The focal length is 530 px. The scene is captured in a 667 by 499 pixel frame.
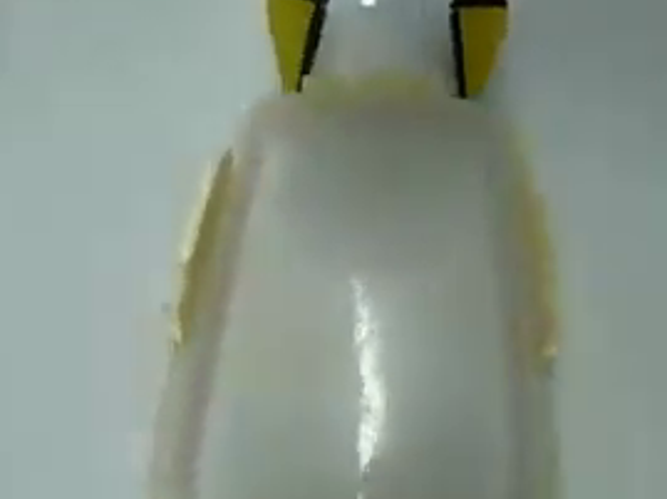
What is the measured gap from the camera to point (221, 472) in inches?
5.20

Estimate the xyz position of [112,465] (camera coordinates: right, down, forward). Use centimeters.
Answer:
(-6.7, 6.1, 13.6)

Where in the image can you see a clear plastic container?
(365,351)

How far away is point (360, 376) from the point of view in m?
0.147

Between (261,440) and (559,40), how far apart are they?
0.255 m

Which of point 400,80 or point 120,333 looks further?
point 400,80

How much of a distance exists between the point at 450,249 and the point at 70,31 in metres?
0.305

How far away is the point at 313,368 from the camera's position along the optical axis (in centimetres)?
14.9

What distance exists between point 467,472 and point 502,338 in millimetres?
43

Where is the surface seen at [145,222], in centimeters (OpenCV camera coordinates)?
(-7.2, -1.2, 19.2)

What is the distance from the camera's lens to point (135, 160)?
21.5cm

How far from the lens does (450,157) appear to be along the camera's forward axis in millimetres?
199

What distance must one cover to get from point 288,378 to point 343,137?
103mm

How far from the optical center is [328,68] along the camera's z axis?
0.796 feet

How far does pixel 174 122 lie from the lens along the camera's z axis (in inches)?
8.95

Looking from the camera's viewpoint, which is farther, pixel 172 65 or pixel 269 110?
pixel 172 65

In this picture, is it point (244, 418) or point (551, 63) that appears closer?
point (244, 418)

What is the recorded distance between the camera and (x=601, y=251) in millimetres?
170
